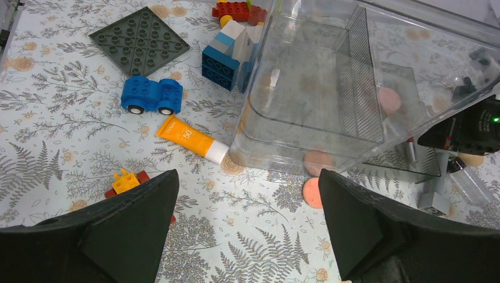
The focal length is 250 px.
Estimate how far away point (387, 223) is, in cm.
7.6
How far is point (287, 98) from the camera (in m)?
0.24
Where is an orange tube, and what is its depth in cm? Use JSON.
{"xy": [176, 131], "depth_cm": 40.8}
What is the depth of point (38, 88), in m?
0.41
